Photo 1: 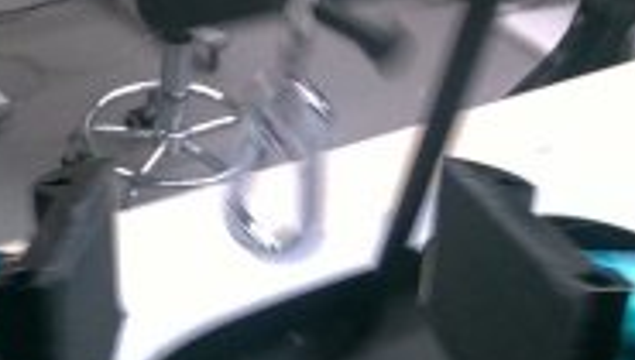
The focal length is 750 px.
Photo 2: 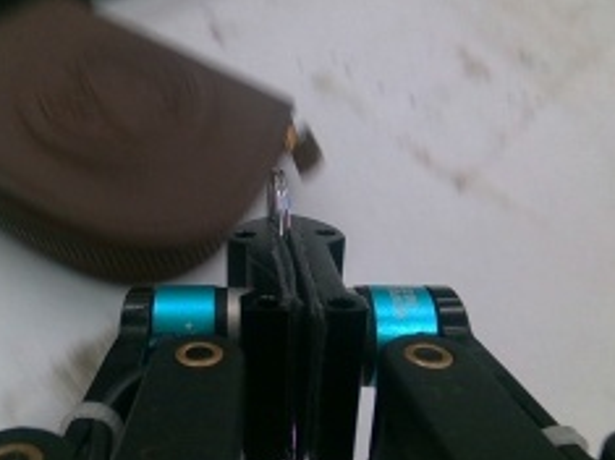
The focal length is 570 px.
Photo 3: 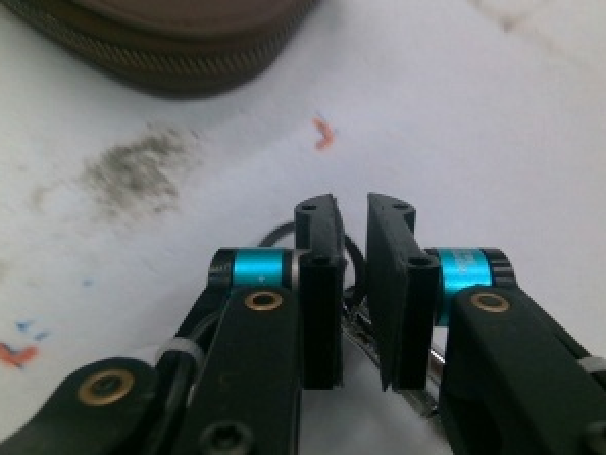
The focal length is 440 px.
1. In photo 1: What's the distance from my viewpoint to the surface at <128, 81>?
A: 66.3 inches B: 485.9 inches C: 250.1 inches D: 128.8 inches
A
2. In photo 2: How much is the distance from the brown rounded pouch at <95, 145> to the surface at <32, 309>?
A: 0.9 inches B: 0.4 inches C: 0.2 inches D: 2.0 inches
D
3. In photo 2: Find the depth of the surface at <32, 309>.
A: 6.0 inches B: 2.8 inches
A
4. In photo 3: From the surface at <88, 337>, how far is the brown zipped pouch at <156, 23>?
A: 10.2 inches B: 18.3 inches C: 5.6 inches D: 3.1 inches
D
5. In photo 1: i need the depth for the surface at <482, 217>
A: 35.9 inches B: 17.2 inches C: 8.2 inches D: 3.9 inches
D
